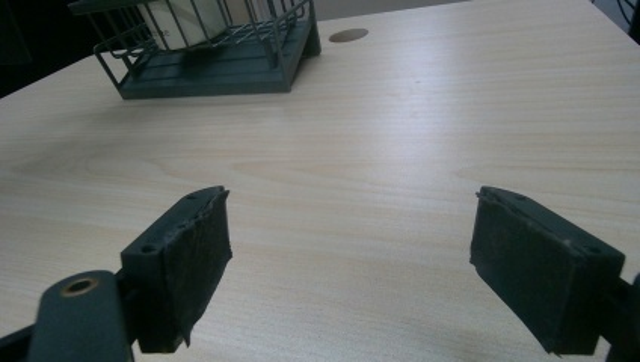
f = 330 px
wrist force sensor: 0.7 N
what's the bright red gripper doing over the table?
The gripper is black, not red.
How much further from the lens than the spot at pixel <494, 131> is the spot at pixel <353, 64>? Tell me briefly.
by 138 mm
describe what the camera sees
Two dark gripper fingers are spread open over a light wood-grain tabletop, with a dark wire rack holding something pale near the back.
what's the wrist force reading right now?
0.7 N
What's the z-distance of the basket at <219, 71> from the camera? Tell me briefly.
The camera is 370 mm from the basket at <219, 71>.
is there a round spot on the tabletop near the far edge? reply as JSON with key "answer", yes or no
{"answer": "yes"}
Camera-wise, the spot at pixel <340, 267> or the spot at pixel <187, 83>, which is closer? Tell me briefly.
The spot at pixel <340, 267> is the nearer one.
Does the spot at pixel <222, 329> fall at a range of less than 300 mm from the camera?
yep
